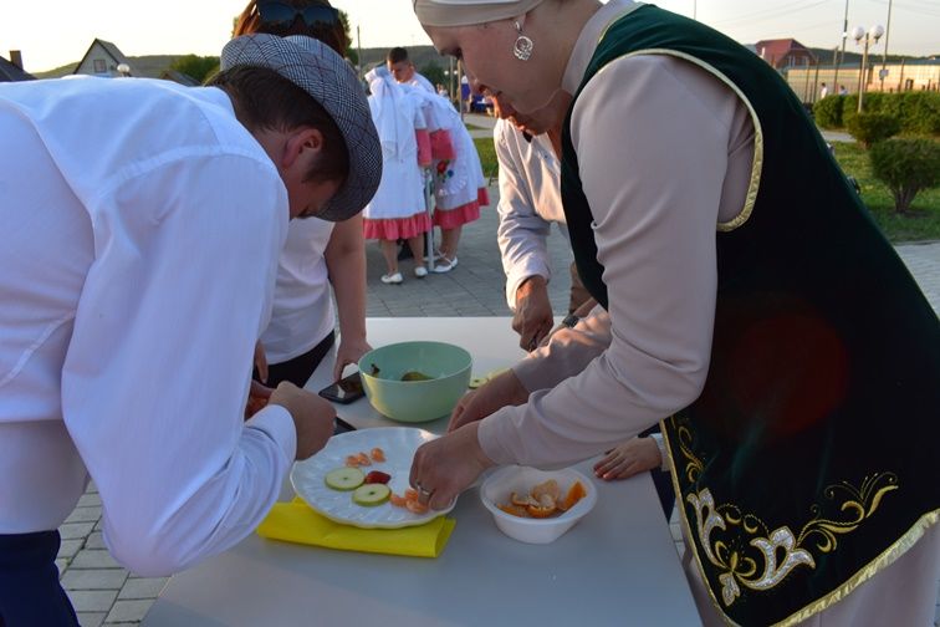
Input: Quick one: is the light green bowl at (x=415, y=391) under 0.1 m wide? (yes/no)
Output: no
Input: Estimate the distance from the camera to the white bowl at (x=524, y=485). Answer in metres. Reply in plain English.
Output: Somewhere near 1.8 m.
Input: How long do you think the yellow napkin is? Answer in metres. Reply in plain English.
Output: Around 0.3 m, longest side.
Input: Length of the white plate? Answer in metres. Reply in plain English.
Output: Best guess, 0.3 m.
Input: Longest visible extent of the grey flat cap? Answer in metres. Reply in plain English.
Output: Looks like 0.3 m.
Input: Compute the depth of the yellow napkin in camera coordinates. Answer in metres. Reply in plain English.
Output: 1.7 m from the camera.
